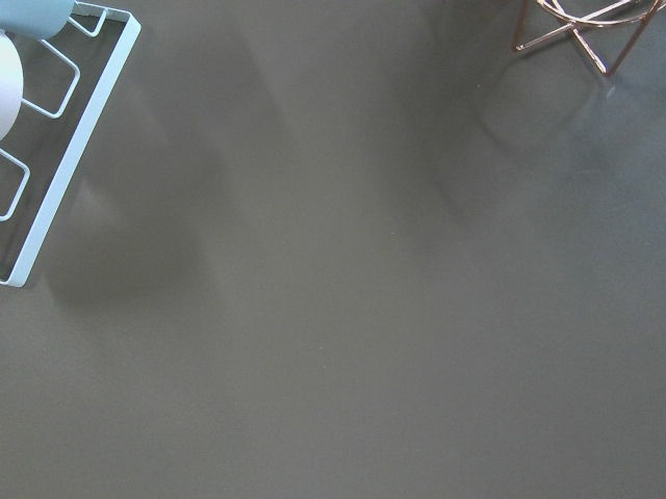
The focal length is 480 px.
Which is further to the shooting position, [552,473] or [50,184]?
[50,184]

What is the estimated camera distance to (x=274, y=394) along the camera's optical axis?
0.302 metres

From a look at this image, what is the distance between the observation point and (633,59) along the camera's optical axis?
1.013 feet

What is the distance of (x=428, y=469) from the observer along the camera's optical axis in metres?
0.276

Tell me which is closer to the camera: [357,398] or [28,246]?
[357,398]

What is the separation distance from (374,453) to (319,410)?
4.0 centimetres

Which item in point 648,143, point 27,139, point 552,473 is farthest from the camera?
point 27,139

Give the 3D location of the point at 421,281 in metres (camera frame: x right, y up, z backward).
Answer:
(0.055, -0.018, -0.302)

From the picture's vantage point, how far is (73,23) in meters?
0.367

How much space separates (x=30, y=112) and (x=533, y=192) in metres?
0.386

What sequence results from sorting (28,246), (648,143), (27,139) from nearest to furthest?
(648,143)
(28,246)
(27,139)

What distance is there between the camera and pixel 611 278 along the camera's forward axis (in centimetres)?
28.2

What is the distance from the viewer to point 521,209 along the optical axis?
0.985 ft

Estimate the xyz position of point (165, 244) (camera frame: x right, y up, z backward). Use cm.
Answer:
(-11.8, 0.5, -34.1)

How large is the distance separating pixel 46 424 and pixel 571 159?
385 mm

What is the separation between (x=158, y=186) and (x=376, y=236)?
16.4 cm

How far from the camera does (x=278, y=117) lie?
0.347m

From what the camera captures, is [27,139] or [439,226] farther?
[27,139]

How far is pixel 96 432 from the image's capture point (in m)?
0.318

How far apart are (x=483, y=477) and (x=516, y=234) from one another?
0.143m

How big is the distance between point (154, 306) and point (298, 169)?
13.6cm

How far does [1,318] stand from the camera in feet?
1.156

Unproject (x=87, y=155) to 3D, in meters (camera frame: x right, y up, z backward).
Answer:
(-0.189, 0.075, -0.371)
